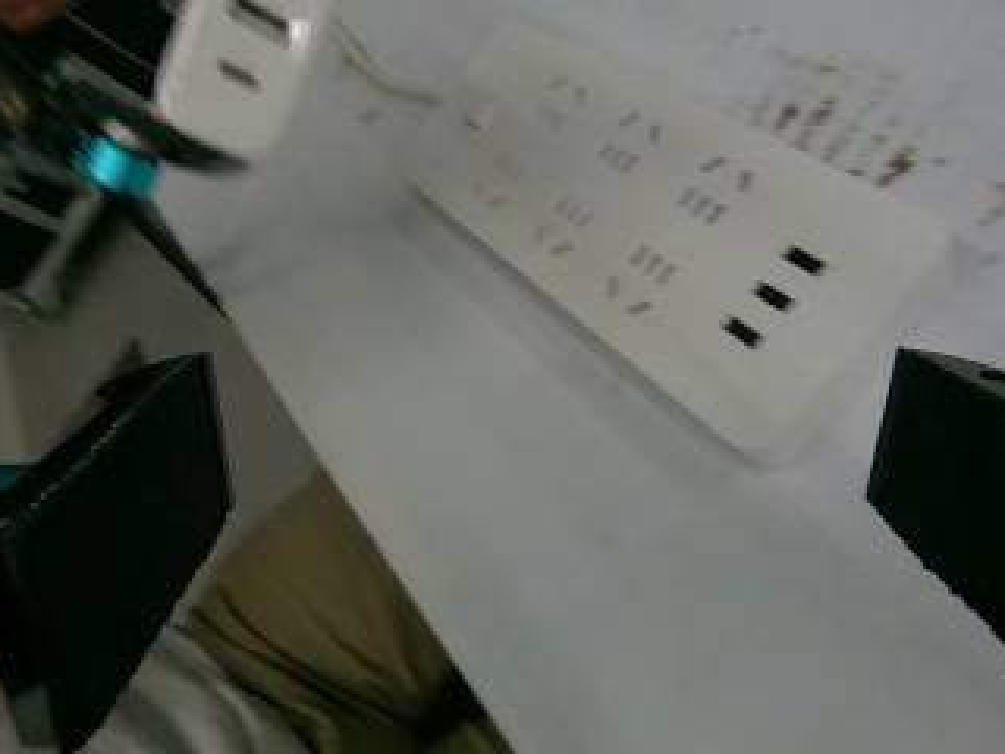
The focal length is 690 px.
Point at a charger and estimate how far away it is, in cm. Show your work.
Location: (240, 61)
Edges: (168, 41), (298, 86)
Size in pixels = √((298 − 168)² + (86 − 41)²) = 138 px
True size ≈ 2.7 cm
Distance = focal length × true size / size in pixels = 690 × 2.7 / 138 = 13.5 cm
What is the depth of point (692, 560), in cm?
22.6
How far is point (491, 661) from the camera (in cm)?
25.4
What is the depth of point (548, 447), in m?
0.268
